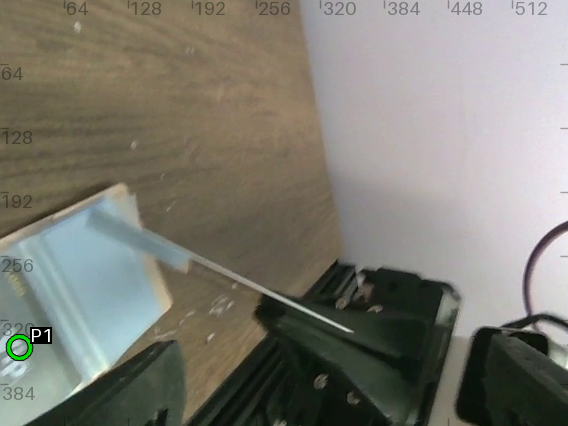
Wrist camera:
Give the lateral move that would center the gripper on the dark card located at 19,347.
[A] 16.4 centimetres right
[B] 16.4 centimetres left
[B] 16.4 centimetres left
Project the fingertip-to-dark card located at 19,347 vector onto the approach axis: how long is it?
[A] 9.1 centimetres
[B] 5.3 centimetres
[A] 9.1 centimetres
